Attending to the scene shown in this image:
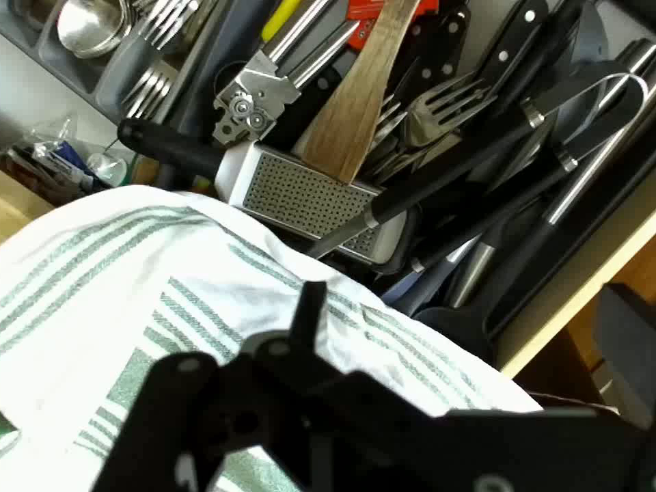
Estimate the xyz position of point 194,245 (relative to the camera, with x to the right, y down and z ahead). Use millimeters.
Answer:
(-89, 0, 345)

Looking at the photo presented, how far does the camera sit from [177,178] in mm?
477

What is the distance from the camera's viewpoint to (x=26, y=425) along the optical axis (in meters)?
0.347

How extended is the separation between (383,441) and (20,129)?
0.561 m

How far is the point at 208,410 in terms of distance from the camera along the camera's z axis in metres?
0.103

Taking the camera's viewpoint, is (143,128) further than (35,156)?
No

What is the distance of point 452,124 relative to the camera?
1.296 ft

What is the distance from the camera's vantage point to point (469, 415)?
3.76 inches

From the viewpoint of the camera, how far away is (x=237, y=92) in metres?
0.427

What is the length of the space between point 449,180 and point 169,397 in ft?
0.984

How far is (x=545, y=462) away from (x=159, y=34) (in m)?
0.462

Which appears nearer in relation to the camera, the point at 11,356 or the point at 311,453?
the point at 311,453

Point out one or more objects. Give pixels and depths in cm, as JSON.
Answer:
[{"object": "towel", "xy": [108, 293], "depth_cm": 33.5}, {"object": "grater", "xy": [307, 198], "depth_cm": 43.5}]

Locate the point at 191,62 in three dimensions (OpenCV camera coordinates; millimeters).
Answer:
(-115, -156, 437)

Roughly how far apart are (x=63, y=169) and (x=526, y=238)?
0.424 metres

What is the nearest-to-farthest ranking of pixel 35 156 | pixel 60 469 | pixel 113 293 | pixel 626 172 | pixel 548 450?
1. pixel 548 450
2. pixel 113 293
3. pixel 626 172
4. pixel 60 469
5. pixel 35 156

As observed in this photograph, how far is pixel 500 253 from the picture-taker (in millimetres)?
420

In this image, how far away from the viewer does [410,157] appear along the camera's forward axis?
0.423 meters
